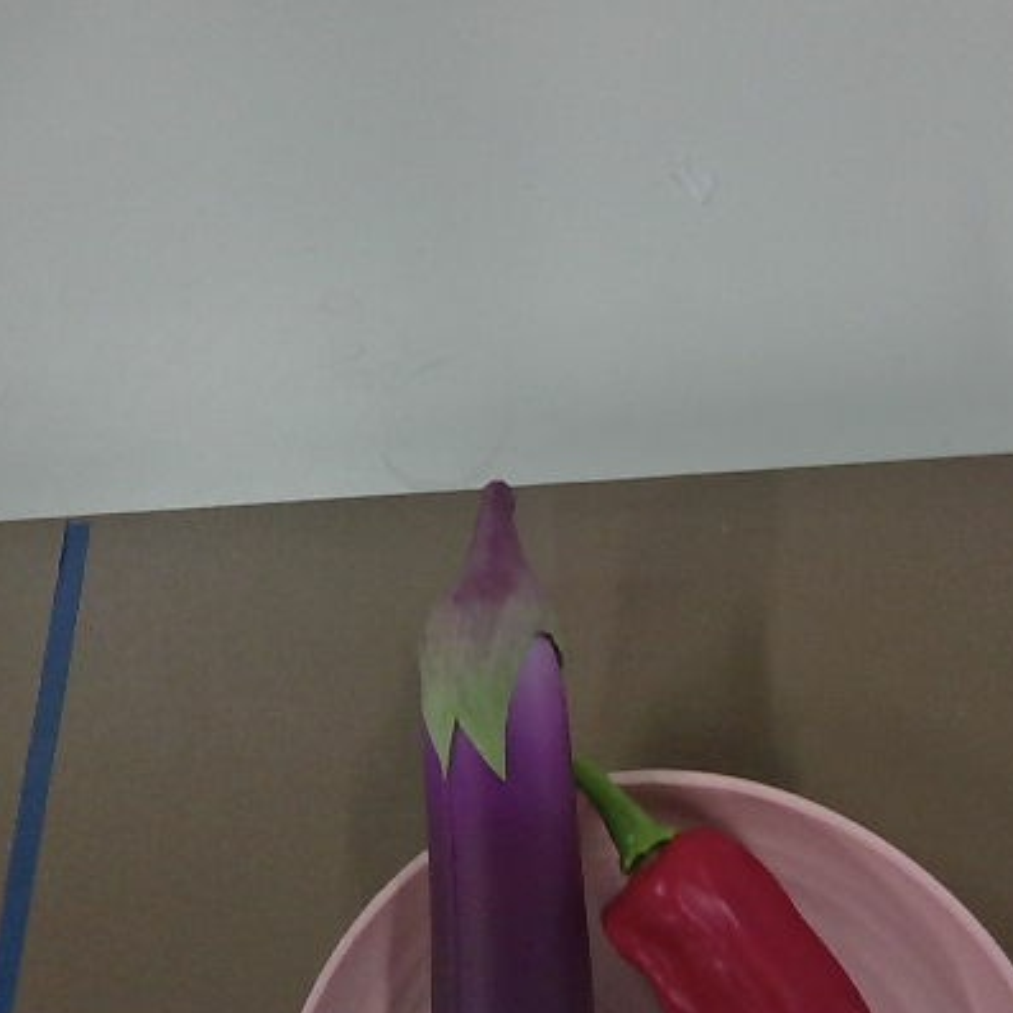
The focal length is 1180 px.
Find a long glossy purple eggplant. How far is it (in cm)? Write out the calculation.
Pixel: (511, 988)
Edge pixels: (430, 834), (575, 831)
Apparent span = sqrt((575 - 430)^2 + (834 - 831)^2) = 145 px
Physical span: about 3.4 cm
Depth = focal length * physical span / apparent span = 1180 * 3.4 / 145 = 27.7 cm
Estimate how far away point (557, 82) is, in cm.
53.4
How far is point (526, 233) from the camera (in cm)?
51.4
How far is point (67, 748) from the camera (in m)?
0.383
